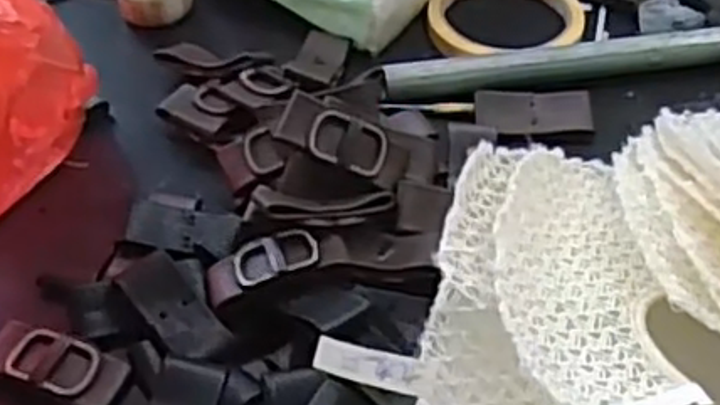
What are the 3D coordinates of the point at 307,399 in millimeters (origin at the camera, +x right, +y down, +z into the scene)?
(-20, 76, 397)

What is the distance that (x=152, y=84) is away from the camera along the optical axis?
1.903 ft

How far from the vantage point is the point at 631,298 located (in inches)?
14.94

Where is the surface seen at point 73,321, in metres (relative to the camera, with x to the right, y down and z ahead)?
(-0.123, 0.051, 0.445)

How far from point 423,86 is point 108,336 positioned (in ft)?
0.717

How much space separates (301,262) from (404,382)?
0.357 ft

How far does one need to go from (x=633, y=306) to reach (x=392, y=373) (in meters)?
0.094

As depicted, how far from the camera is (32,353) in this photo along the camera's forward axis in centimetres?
43.1

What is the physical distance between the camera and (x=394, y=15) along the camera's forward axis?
0.596m

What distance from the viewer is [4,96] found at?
382 mm

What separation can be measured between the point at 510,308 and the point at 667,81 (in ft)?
0.959

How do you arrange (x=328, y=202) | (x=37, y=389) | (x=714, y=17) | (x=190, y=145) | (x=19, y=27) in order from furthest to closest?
(x=714, y=17), (x=190, y=145), (x=328, y=202), (x=37, y=389), (x=19, y=27)

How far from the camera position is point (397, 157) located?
1.604 ft

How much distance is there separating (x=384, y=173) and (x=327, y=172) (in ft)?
0.095

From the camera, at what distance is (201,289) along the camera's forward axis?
46.1 cm

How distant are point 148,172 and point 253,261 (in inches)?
4.21

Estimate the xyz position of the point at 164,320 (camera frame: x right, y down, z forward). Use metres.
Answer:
(-0.084, 0.050, 0.440)

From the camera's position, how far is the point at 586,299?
0.375 meters

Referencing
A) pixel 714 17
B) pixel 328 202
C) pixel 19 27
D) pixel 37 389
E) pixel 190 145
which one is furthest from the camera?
pixel 714 17

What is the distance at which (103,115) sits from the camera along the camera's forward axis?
556mm

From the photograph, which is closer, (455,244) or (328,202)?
(455,244)

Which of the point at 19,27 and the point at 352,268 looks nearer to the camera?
the point at 19,27
